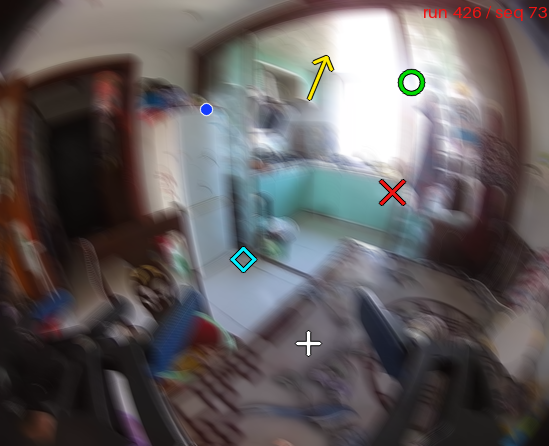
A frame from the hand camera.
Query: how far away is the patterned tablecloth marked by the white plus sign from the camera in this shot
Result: 44 centimetres or so.
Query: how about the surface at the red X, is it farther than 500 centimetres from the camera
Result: no
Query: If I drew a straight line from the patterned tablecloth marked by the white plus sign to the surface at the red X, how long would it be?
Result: roughly 247 centimetres
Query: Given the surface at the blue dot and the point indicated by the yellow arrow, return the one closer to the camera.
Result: The surface at the blue dot.
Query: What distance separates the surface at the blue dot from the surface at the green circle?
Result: They're about 149 centimetres apart.
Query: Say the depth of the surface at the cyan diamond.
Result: About 210 centimetres from the camera.
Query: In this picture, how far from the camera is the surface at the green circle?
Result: Maybe 78 centimetres.
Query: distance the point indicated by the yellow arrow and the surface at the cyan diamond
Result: Somewhere around 271 centimetres.
